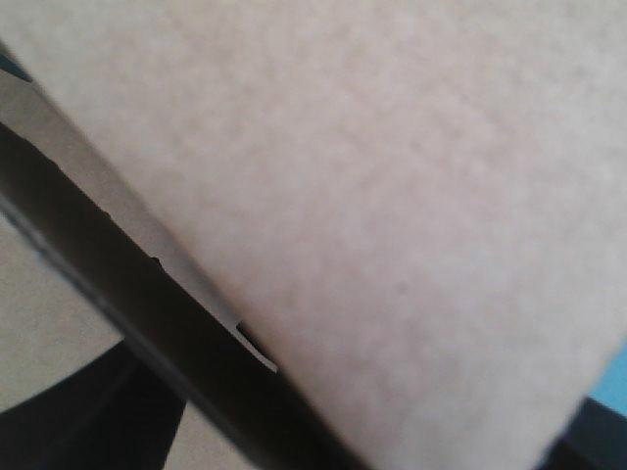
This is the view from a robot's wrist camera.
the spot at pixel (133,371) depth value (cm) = 8.8
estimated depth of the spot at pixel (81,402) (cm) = 7.5
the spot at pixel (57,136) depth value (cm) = 28.8
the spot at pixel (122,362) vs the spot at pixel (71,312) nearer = spot at pixel (122,362)
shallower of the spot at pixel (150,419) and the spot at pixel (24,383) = spot at pixel (150,419)
